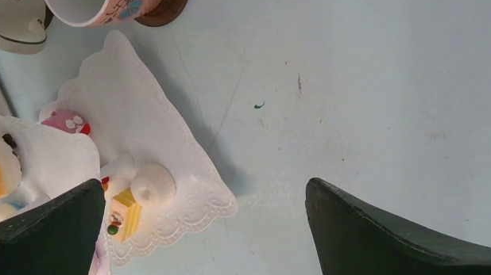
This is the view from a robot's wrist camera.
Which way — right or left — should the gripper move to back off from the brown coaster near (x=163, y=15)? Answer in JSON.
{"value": "right"}

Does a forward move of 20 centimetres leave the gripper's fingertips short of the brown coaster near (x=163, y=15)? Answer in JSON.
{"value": true}

